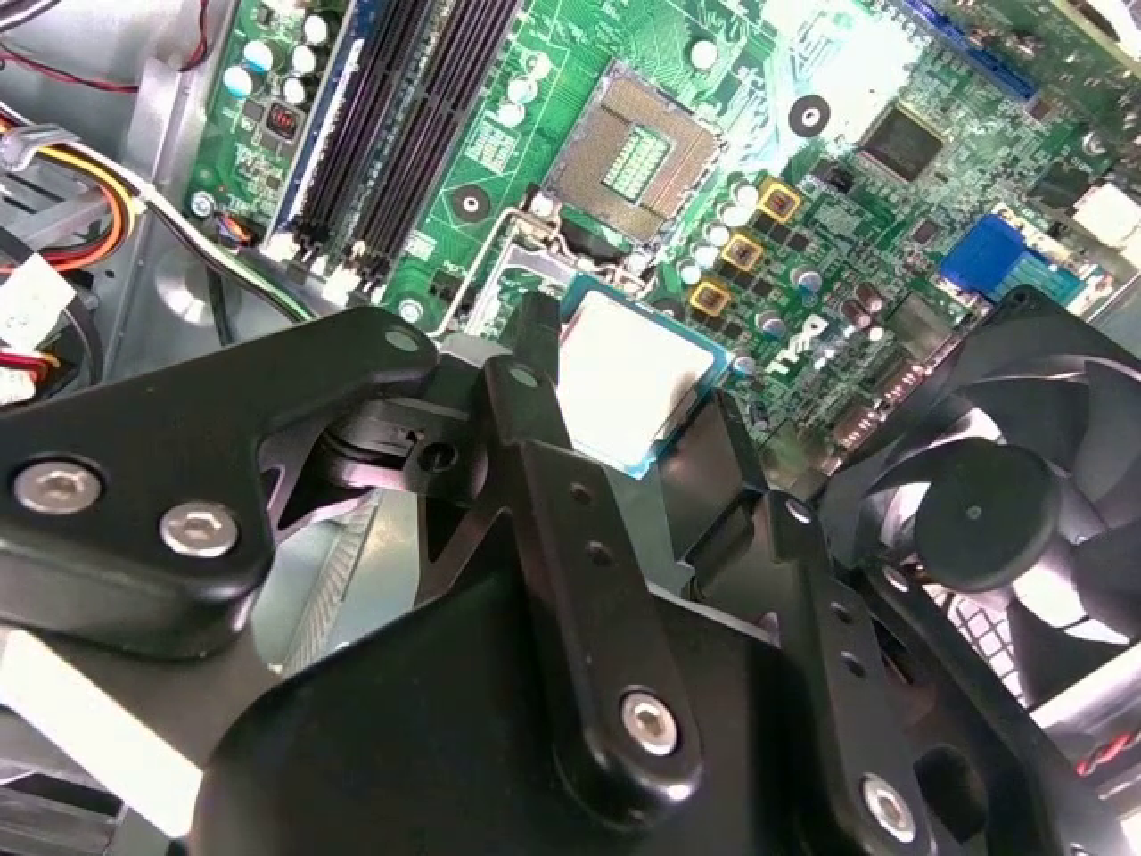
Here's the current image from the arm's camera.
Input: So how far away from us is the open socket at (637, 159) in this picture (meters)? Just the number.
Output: 0.214
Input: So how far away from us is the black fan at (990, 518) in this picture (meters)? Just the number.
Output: 0.161
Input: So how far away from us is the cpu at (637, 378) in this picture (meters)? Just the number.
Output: 0.150
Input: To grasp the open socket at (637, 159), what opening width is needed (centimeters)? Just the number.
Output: 4.0
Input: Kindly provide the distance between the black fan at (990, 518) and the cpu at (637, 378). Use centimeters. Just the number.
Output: 8.9
